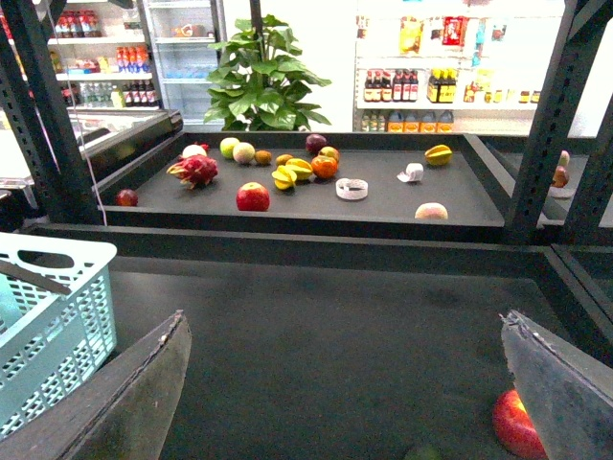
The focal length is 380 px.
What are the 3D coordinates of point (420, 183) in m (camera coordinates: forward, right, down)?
(1.227, 0.366, -0.165)

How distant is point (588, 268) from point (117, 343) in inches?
36.57

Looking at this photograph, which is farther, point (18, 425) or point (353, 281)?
point (353, 281)

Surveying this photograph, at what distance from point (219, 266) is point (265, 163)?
2.166 feet

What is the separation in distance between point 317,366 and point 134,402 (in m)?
0.57

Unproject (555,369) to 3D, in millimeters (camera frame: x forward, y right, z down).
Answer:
(79, 52, 28)

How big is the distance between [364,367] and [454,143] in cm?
116.9

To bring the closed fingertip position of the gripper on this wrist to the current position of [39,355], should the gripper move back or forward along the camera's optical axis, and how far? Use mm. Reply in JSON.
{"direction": "forward", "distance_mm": 359}

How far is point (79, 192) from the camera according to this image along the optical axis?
90.3cm

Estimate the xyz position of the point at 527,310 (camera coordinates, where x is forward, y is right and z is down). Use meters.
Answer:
(0.702, 0.408, 0.139)

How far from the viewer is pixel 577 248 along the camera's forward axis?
2.575 ft

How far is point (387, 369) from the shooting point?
23.68 inches

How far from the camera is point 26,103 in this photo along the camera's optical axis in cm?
78.6

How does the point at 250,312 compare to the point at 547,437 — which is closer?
the point at 547,437

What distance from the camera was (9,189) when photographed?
897 millimetres

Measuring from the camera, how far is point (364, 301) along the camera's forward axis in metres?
0.74

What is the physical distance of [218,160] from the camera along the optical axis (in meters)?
1.47

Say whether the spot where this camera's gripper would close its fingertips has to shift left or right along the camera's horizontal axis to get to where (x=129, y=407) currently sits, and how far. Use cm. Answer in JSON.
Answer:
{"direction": "left", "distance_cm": 4.2}

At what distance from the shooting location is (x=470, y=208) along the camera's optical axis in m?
1.06

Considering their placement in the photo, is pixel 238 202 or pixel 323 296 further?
pixel 238 202

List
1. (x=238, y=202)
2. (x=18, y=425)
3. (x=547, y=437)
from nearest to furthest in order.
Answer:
(x=547, y=437) < (x=18, y=425) < (x=238, y=202)

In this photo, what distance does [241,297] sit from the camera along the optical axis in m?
0.76

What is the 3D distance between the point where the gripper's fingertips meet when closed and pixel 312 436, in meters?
0.48

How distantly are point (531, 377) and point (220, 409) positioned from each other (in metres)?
0.54

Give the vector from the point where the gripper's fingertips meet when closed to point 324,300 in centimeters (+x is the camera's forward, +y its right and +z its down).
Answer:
(64.4, 2.5, 10.5)

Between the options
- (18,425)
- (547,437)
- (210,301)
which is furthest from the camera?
(210,301)

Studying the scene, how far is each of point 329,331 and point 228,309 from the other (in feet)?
0.66
